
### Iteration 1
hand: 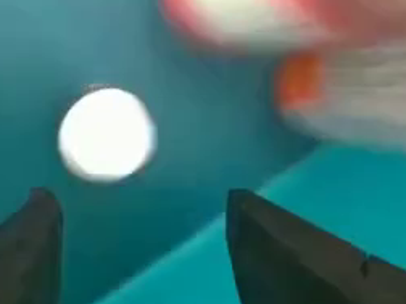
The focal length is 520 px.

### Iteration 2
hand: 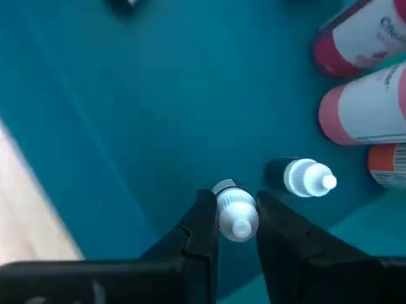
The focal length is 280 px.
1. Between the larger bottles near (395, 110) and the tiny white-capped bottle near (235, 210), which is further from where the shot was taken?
The more distant is the larger bottles.
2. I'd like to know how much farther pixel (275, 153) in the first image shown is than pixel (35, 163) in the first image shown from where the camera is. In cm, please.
About 2.2 centimetres further away.
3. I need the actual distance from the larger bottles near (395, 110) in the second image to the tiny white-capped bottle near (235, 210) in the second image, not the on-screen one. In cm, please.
Approximately 8.8 centimetres.
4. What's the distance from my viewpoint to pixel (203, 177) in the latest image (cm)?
I'd estimate 16.3 centimetres.
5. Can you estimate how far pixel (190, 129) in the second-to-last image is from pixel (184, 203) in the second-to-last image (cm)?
Straight line: 2.1 centimetres.
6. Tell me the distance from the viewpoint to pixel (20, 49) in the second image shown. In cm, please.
Maybe 15.2 centimetres.
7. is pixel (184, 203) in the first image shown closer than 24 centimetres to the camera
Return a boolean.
true
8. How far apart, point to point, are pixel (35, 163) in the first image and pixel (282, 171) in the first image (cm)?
Looks like 7.1 centimetres.
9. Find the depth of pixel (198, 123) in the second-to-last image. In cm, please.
Around 15.1 centimetres.
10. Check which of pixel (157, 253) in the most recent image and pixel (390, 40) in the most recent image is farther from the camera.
It would be pixel (390, 40) in the most recent image.
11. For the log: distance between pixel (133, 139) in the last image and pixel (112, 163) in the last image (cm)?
About 1.7 centimetres.
